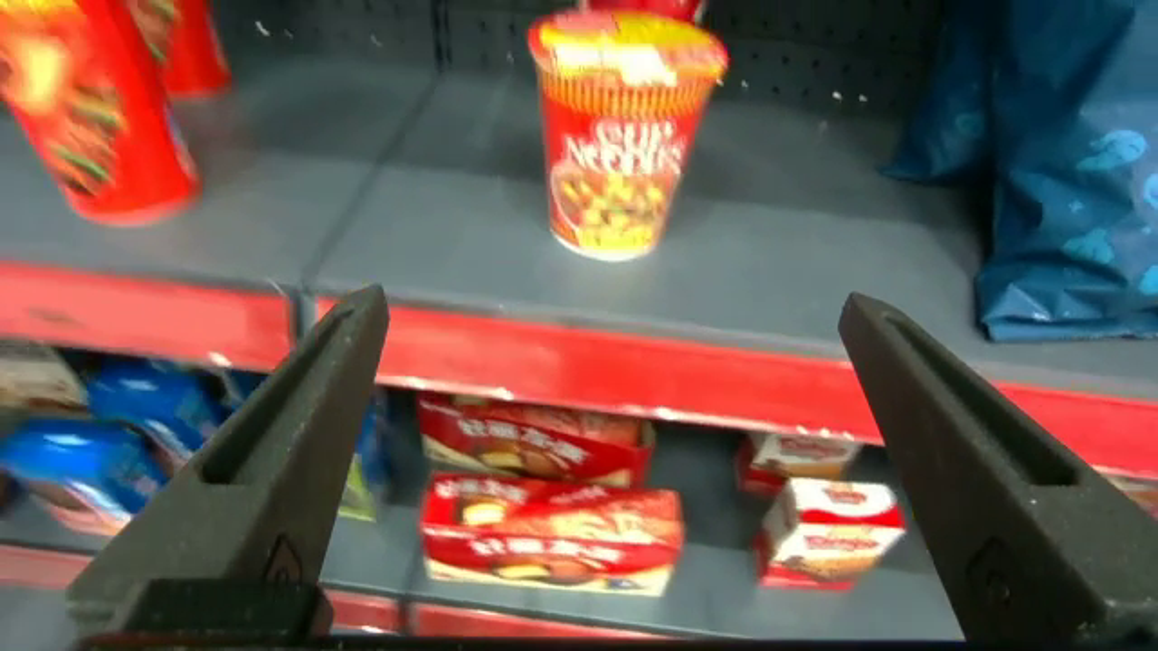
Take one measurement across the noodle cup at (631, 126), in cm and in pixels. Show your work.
Actual size: about 7.5 cm
Edges: (545, 138), (701, 118)
Apparent size = sqrt((701 - 545)^2 + (138 - 118)^2) = 157 px
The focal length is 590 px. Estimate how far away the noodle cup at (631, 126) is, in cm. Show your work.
Distance from the camera = focal length * actual size / apparent size = 590 * 7.5 / 157 = 28.2 cm
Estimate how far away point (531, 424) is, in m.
0.601
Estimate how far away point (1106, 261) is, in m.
0.278
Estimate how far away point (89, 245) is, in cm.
30.9
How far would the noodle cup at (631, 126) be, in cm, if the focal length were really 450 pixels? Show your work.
Distance from the camera = focal length * actual size / apparent size = 450 * 7.5 / 157 = 21.5 cm
